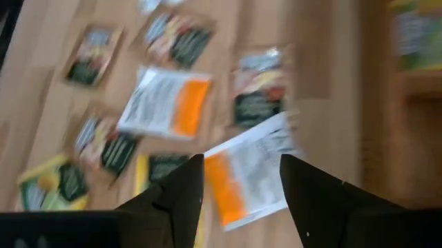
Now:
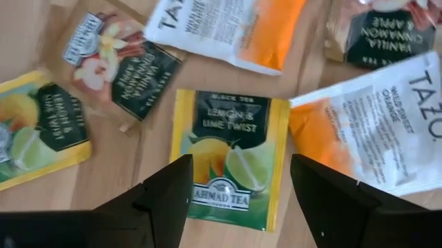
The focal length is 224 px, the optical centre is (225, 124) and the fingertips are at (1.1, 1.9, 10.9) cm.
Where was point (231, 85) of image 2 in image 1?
[167, 149]
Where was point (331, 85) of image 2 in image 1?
[226, 140]
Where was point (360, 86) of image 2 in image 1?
[243, 139]
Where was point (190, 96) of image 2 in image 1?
[145, 159]
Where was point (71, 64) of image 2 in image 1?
[79, 148]
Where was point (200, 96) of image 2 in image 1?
[151, 159]
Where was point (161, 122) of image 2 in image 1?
[129, 178]
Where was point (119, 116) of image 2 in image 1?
[105, 177]
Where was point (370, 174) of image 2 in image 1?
[253, 198]
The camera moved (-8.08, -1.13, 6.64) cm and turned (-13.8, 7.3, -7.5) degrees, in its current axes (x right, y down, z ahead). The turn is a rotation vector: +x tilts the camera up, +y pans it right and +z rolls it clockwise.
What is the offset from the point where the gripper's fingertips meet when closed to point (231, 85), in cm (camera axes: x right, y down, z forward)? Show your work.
In image 1: (167, 149)
Lens distortion: small
Corrected for the turn = (167, 149) rotated by (13.8, -7.3, 7.5) degrees = (135, 85)
Disparity in x = 135 − 231 = -96 px
Pixels from centre = 135 − 225 = -90 px
Depth = (focal length × move right − pixels from centre × move ahead) / disparity = (224 × (-8.08) − (-90) × 6.64) / (-96) = (-1809.92 − (-597.6)) / (-96) = -1212.32 / (-96) = 12.6 cm
Right of the camera = (x − centre x) × depth / focal length = (231 − 225) × 12.6 / 224 = 0.3 cm
Down from the camera = (y − centre y) × depth / focal length = (85 − 124) × 12.6 / 224 = -2.2 cm
From the fingertips = (right, down, depth) − fingertips = (0.3, -2.2, 12.6) − (1.1, 1.9, 10.9) = (-0.8, -4.1, 1.7) cm
Between the fingers? no
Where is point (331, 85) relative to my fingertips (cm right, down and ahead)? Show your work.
In image 1: (226, 140)
Lens distortion: small
Corrected for the turn = (226, 140) rotated by (13.8, -7.3, 7.5) degrees = (199, 84)
Disparity in x = 199 − 331 = -132 px
Pixels from centre = 199 − 225 = -26 px
Depth = (focal length × move right − pixels from centre × move ahead) / disparity = (224 × (-8.08) − (-26) × 6.64) / (-132) = (-1809.92 − (-172.64)) / (-132) = -1637.28 / (-132) = 12.4 cm
Right of the camera = (x − centre x) × depth / focal length = (331 − 225) × 12.4 / 224 = 5.9 cm
Down from the camera = (y − centre y) × depth / focal length = (85 − 124) × 12.4 / 224 = -2.2 cm
From the fingertips = (right, down, depth) − fingertips = (5.9, -2.2, 12.4) − (1.1, 1.9, 10.9) = (4.8, -4.1, 1.5) cm
Between the fingers? no
